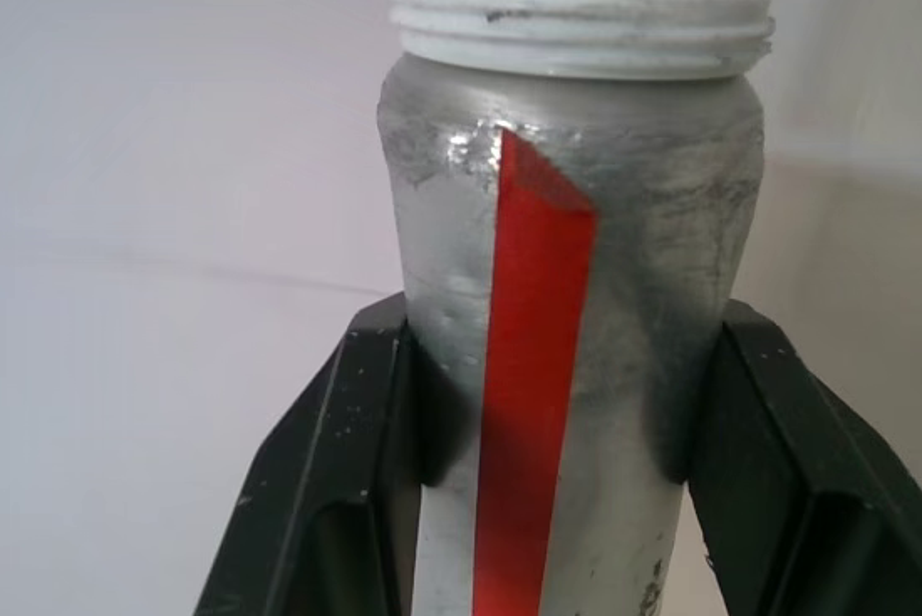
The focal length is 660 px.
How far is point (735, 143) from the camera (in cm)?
6.6
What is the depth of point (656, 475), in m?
0.080
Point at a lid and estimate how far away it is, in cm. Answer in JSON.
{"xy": [538, 19], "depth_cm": 5.9}
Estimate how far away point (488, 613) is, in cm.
8.5
